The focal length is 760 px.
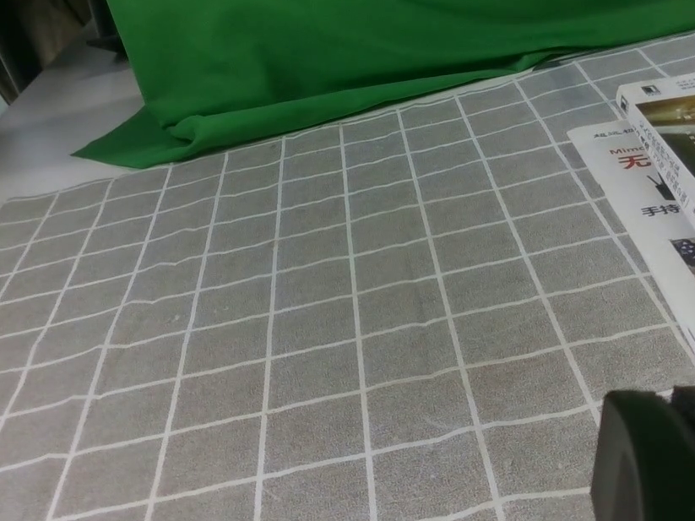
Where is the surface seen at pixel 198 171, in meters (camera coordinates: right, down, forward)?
(-0.118, -0.071, 0.611)

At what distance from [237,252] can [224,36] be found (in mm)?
231

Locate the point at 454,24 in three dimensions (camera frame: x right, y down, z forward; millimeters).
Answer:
(88, -193, 621)

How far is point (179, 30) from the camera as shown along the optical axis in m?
0.636

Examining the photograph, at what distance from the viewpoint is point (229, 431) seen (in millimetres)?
357

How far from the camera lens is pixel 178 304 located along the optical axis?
0.458m

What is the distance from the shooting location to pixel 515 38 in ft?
2.049

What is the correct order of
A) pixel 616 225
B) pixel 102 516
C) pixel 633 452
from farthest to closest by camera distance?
pixel 616 225 > pixel 102 516 > pixel 633 452

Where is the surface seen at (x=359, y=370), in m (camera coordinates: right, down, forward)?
(0.006, 0.053, 0.367)

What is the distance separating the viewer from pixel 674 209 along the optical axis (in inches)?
15.93

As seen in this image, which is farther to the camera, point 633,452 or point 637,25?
point 637,25

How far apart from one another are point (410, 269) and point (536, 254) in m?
0.069

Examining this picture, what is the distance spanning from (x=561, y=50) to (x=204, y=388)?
0.420 meters

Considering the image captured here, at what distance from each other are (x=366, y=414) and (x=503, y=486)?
0.075 metres

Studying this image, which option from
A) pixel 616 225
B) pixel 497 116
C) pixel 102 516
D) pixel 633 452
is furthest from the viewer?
pixel 497 116

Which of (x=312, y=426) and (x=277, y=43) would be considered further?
(x=277, y=43)

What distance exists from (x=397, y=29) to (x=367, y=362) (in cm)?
35.1

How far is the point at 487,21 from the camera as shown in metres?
0.618

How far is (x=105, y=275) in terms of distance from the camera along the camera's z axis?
51.1 centimetres

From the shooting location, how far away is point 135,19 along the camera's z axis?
2.077 ft

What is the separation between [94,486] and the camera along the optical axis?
13.76 inches

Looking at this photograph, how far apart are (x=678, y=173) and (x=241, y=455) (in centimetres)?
25.4

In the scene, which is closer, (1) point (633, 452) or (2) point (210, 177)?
(1) point (633, 452)
